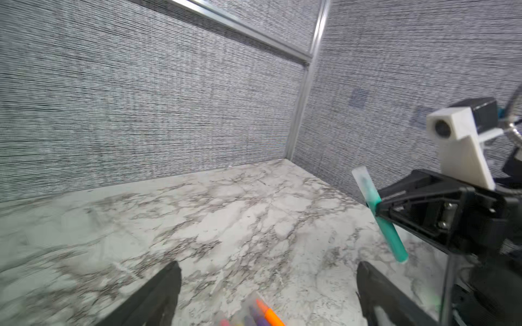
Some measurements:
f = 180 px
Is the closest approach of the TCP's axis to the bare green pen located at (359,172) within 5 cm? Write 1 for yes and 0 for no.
0
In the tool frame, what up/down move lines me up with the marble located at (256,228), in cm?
down 26.2
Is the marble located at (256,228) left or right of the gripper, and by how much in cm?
left 2.7
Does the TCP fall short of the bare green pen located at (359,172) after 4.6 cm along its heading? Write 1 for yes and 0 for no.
1
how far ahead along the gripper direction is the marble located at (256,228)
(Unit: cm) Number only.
29.3
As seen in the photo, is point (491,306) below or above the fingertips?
below
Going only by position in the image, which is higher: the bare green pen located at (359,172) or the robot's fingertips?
the bare green pen located at (359,172)
